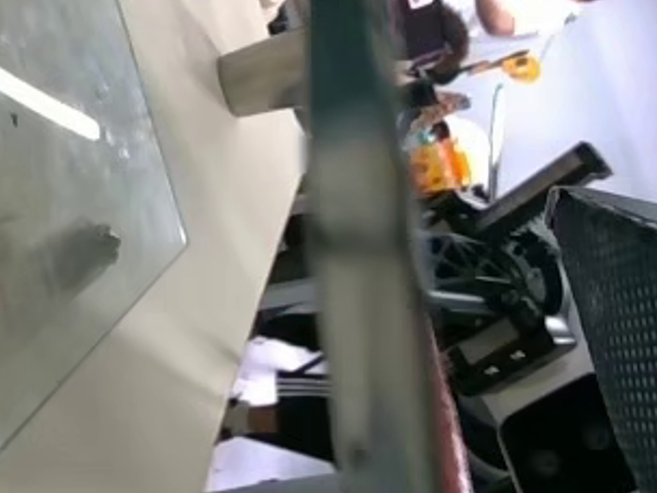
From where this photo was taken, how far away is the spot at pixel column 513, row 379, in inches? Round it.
It's about 11 in away.
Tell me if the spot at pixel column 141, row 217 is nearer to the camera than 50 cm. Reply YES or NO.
YES
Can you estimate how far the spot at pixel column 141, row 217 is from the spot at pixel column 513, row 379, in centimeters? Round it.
Looks like 14 cm.
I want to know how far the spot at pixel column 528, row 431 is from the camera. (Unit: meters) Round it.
The depth is 0.28 m.
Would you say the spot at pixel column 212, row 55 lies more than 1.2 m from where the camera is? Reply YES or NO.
NO
